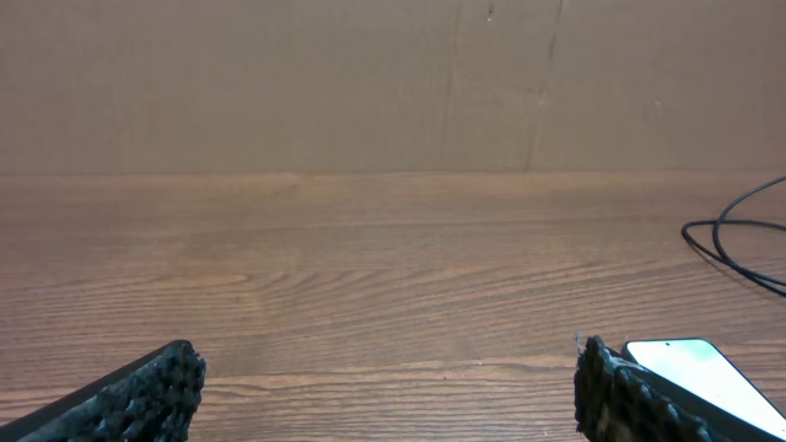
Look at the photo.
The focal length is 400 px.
**Question:** Which way should the end effector shift to line up with the phone, left or right?
**Answer:** right

**Question:** How deep is the phone relative to the fingertips, in the gripper's pointing direction? (Unit: centimetres) Roughly is fine. Spell it out.
**Answer:** sixteen centimetres

**Question:** The phone - up or down from the gripper axis in the wrist image?
**Answer:** down

